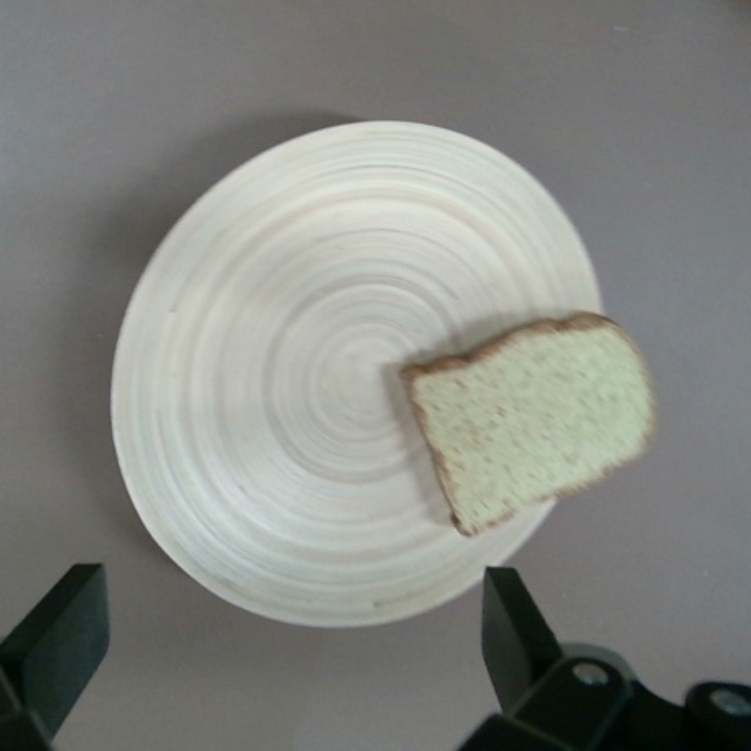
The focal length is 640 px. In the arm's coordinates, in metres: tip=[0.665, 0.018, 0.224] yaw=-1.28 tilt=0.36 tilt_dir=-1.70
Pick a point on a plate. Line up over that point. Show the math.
Plate: at (368, 249)
Spot straight below the gripper: (193, 394)
Gap right in the picture ≈ 0.106 m
Gap up in the picture ≈ 0.076 m
Picture right, in the arm's axes = (cos(yaw), sin(yaw)) = (cos(-1.28), sin(-1.28)) = (0.287, -0.958)
Picture up, in the arm's axes = (-sin(yaw), cos(yaw)) = (0.958, 0.287)
Move = gap right · picture right + gap up · picture up = 0.106 · (0.287, -0.958) + 0.076 · (0.958, 0.287) = (0.103, -0.080) m
Goal = tip + move = (0.665, 0.018) + (0.103, -0.080) = (0.768, -0.062) m
Length of the move = √(0.103² + (-0.080)²) = 0.130 m
Lined up to begin with (within 0.02 m)? 0.130 ≥ 0.02, so no
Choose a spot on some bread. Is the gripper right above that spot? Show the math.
Bread: at (532, 417)
Spot straight below the gripper: (193, 394)
Gap right in the picture ≈ 0.205 m
Gap up in the picture ≈ -0.031 m
Picture right, in the arm's axes = (cos(yaw), sin(yaw)) = (cos(-1.28), sin(-1.28)) = (0.287, -0.958)
Picture up, in the arm's axes = (-sin(yaw), cos(yaw)) = (0.958, 0.287)
Move = gap right · picture right + gap up · picture up = 0.205 · (0.287, -0.958) + (-0.031) · (0.958, 0.287) = (0.029, -0.205) m
Goal = tip + move = (0.665, 0.018) + (0.029, -0.205) = (0.694, -0.187) m
Length of the move = √(0.029² + (-0.205)²) = 0.207 m
Lined up (within 0.02 m)? 0.207 ≥ 0.02, so no
